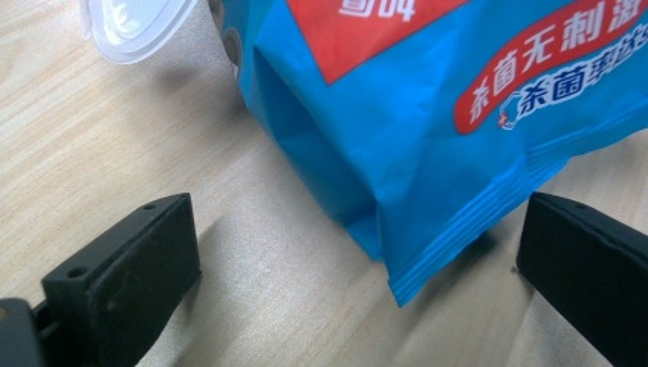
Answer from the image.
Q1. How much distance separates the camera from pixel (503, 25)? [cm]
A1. 6.6

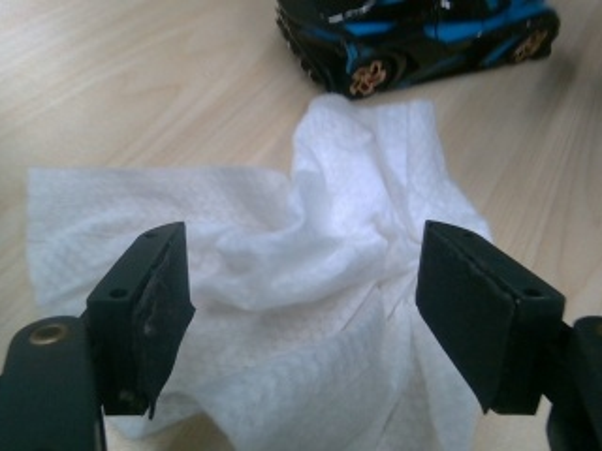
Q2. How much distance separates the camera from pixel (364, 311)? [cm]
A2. 12.8

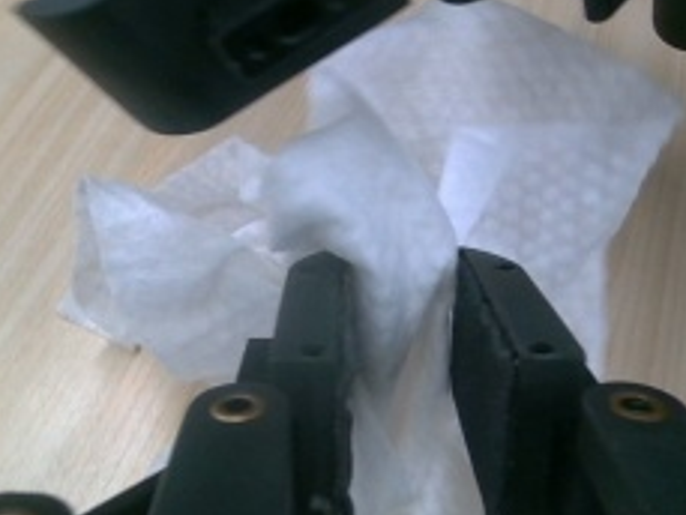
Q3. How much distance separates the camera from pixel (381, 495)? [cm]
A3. 9.9

